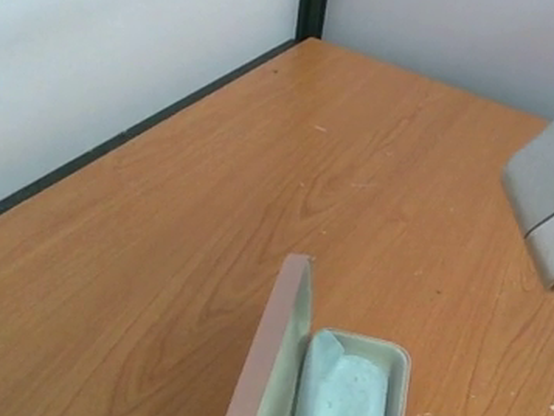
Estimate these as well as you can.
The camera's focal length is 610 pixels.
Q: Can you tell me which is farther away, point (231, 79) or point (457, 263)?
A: point (231, 79)
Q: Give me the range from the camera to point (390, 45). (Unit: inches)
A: about 32.9in
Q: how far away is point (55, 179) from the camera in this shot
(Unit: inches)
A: about 21.9in
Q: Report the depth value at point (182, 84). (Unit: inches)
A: about 27.5in
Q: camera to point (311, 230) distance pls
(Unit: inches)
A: about 20.3in
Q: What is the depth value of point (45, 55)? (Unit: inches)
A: about 20.7in
